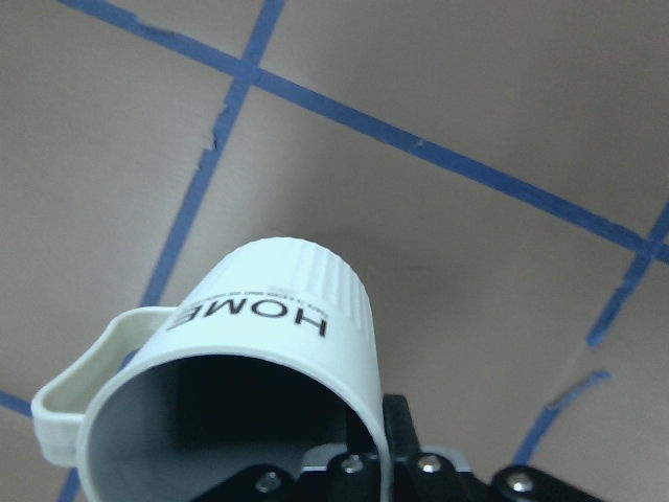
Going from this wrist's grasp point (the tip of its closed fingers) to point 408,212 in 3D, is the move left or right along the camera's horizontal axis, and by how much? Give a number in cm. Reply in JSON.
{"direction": "right", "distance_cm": 2.7}

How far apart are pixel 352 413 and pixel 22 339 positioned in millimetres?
242

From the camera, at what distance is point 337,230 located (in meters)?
0.270

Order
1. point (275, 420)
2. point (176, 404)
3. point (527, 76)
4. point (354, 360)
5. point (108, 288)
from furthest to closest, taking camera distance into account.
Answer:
point (108, 288)
point (527, 76)
point (275, 420)
point (176, 404)
point (354, 360)

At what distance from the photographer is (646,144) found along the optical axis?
0.256 m

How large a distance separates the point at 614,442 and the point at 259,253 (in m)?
0.245

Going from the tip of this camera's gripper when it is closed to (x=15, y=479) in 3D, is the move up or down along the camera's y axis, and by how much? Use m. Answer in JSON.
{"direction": "down", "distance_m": 0.087}

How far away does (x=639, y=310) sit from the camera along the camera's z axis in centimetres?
27.0

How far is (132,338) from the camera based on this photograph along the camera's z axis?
7.58 inches

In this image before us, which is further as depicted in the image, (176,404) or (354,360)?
(176,404)

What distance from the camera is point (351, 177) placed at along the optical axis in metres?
0.265

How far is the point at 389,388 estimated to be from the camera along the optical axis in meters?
0.285

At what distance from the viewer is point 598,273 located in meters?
0.268

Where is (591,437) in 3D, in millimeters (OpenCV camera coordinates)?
(149, 108, 283)

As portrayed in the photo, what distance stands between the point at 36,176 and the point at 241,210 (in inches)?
4.65

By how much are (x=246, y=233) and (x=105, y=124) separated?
97mm

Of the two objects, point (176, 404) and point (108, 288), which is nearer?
point (176, 404)

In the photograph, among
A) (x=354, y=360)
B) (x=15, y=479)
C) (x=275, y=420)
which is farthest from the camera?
(x=15, y=479)

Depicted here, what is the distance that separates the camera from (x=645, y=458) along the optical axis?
284 mm

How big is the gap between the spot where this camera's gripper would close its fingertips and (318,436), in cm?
4.2

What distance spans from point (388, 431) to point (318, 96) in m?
0.184

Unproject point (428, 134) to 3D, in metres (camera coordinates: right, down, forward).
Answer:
(0.049, -0.063, 0.260)

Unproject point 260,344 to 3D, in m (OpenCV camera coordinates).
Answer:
(-0.019, 0.022, 0.118)

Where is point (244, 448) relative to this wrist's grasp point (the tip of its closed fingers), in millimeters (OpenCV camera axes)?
(-47, 15, 19)

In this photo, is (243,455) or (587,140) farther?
(587,140)

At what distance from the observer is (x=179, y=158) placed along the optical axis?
0.267 m

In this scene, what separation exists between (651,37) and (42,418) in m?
0.312
